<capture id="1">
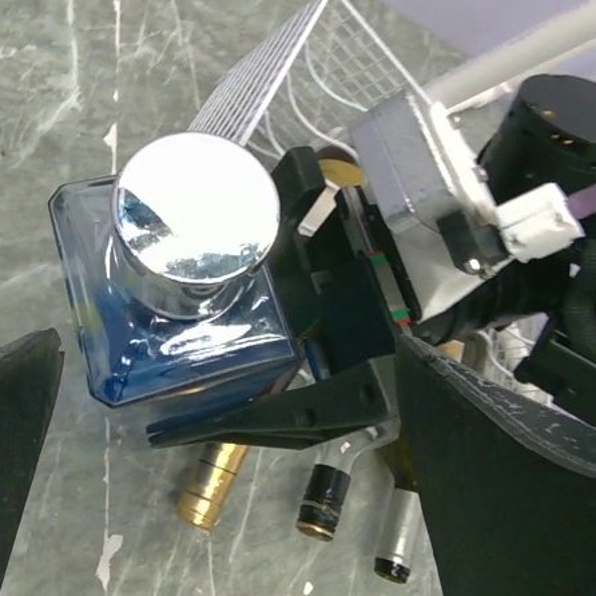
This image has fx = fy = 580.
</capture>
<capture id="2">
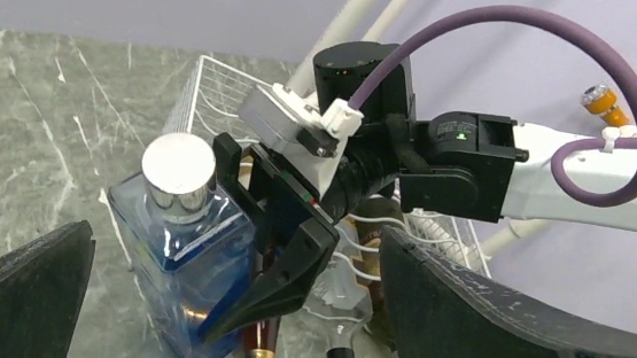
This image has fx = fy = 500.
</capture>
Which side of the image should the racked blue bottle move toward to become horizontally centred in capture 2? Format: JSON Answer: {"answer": "right"}
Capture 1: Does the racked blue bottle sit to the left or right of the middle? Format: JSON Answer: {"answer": "left"}
